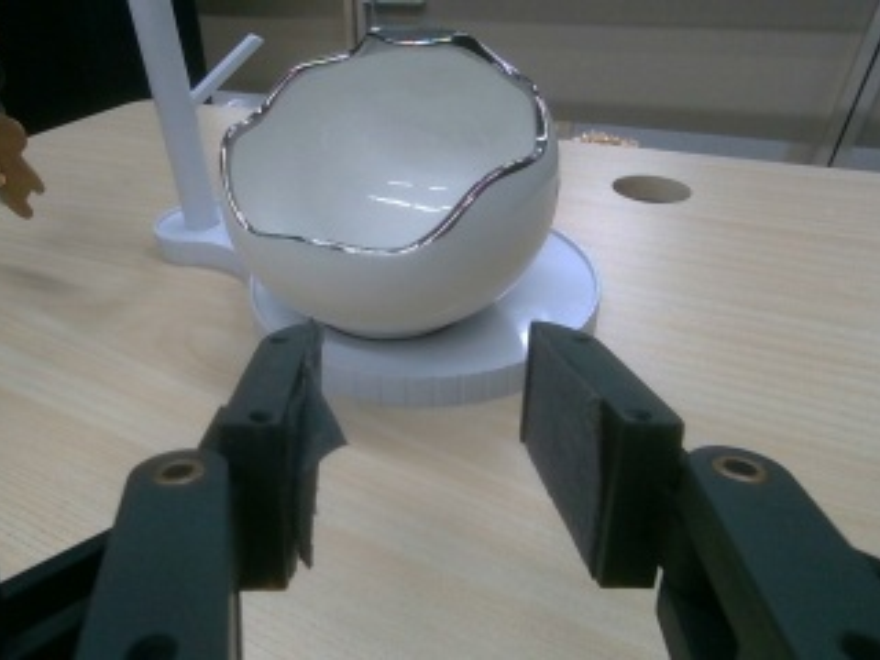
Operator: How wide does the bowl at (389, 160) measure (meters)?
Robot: 0.121m.
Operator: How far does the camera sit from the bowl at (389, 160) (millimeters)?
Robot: 284mm.
